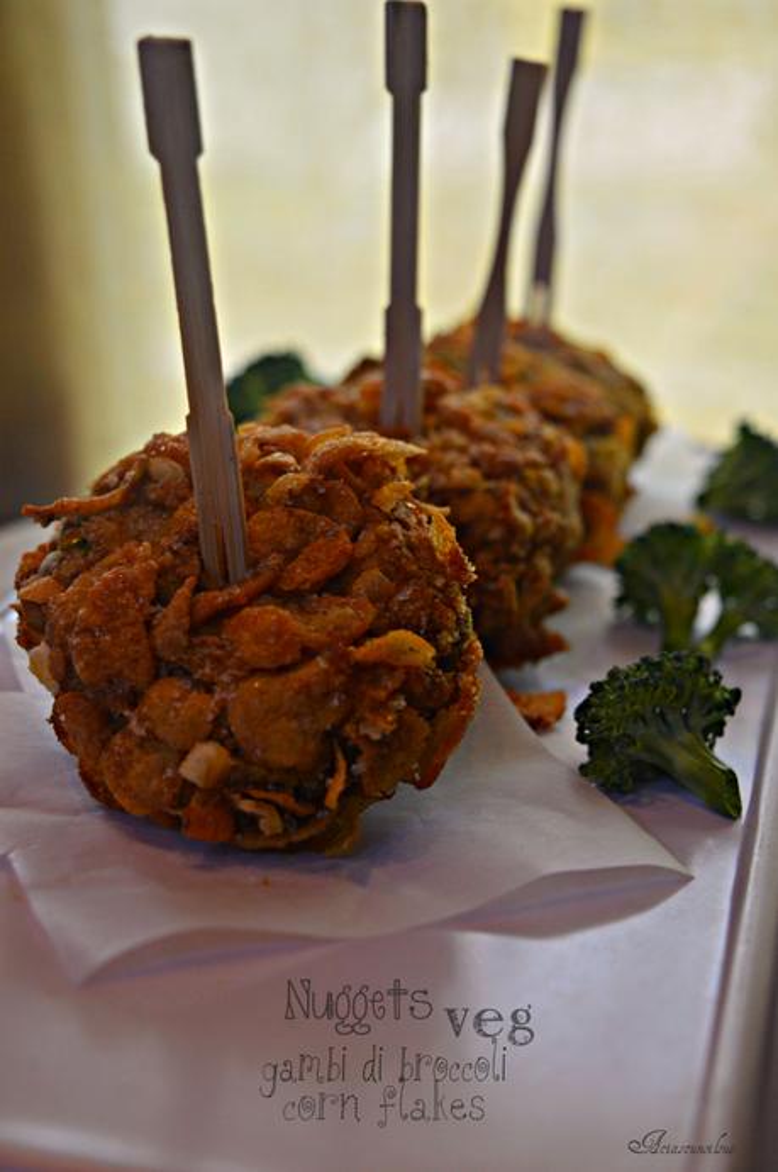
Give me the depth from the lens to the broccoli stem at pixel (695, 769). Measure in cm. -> 20.1 centimetres
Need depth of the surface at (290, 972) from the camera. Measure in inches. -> 6.8 inches
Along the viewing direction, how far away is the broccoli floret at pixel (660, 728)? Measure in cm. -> 20.3 centimetres
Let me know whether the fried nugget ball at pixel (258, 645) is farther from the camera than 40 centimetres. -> no
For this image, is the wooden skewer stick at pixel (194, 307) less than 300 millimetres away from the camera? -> yes
